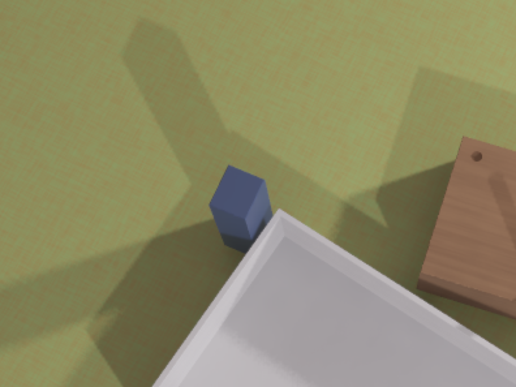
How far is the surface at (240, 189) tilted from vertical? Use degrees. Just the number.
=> 90
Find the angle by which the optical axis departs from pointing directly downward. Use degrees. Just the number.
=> 19
